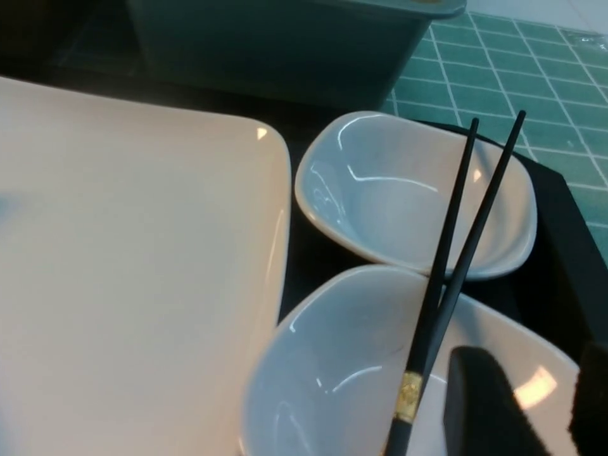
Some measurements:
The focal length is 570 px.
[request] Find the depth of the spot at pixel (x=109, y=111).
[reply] Looks like 33.7 centimetres.
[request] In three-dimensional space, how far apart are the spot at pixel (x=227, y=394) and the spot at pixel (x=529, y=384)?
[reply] It's about 12.1 centimetres.
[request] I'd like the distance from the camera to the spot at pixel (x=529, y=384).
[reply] I'd estimate 22.9 centimetres.
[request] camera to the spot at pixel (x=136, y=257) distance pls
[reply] About 27.4 centimetres.
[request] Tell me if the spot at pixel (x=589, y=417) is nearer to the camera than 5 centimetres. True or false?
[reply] False.
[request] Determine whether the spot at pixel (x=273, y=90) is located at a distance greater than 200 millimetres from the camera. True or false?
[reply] True.
